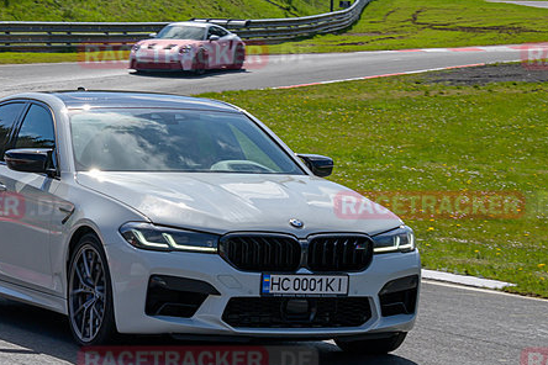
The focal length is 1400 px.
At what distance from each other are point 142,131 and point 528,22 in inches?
2333

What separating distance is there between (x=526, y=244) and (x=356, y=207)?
947 cm

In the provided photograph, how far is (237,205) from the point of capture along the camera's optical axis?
28.2 feet

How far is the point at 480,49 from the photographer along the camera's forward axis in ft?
160

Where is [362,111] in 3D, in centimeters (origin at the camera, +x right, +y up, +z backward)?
(193, 155, -3102)

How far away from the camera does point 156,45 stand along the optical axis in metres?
38.6

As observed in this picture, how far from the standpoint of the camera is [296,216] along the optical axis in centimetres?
855

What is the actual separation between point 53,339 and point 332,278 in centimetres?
197

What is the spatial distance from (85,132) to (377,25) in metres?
58.9

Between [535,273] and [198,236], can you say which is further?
[535,273]

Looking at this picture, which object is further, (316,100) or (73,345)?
(316,100)

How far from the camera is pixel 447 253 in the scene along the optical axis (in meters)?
16.2

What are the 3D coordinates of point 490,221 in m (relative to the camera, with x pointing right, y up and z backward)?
(3.04, -0.55, -19.88)

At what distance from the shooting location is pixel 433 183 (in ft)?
73.1

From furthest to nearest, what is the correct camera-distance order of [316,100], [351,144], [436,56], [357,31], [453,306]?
[357,31] > [436,56] > [316,100] > [351,144] > [453,306]

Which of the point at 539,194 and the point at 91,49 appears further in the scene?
the point at 91,49

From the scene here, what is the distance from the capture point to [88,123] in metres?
9.68

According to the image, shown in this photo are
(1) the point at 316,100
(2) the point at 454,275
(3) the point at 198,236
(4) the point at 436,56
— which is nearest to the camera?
(3) the point at 198,236

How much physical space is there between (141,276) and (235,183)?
1217 mm

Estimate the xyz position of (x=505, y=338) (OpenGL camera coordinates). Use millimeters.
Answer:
(1661, -1123, -10145)

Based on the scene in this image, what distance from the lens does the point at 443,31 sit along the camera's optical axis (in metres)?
62.5

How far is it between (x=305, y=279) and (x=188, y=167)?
4.77 ft

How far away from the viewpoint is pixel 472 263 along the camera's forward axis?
15300 millimetres
